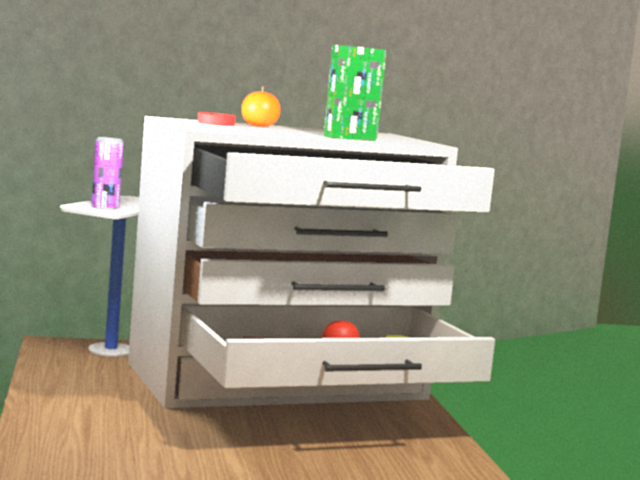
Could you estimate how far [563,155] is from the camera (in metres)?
6.680

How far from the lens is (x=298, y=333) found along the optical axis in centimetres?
209.0

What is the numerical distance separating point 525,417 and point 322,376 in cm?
352.0

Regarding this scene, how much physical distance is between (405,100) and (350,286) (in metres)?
3.929

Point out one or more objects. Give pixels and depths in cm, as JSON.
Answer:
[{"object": "box", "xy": [354, 93], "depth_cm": 203.5}]

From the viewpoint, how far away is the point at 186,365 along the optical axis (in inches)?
77.12

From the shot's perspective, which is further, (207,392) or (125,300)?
(125,300)

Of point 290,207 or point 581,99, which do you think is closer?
point 290,207

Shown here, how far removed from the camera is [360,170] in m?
1.836

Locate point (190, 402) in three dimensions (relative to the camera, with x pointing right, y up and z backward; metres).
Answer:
(-0.227, -0.285, -1.987)

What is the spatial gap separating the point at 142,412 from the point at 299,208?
440mm

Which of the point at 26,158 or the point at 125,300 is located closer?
the point at 26,158

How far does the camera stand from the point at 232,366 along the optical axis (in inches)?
68.52

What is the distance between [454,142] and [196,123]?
4.077m

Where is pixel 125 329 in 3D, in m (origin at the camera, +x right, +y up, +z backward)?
(-0.846, -0.389, -4.925)

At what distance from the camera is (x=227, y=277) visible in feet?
6.184

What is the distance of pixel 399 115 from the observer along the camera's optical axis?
226.66 inches

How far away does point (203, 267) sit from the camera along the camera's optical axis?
6.121 ft
